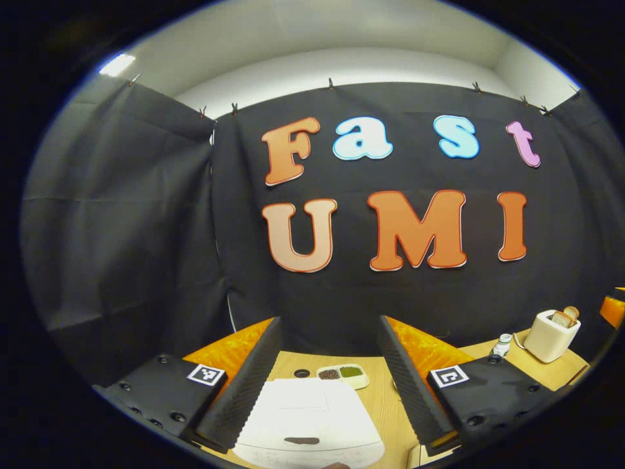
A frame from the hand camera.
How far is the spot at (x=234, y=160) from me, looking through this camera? 94.6 cm.
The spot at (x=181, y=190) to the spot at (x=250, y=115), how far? 57.2 cm.
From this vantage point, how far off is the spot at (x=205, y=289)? 83.3 cm.
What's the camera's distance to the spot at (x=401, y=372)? 8.1 cm.
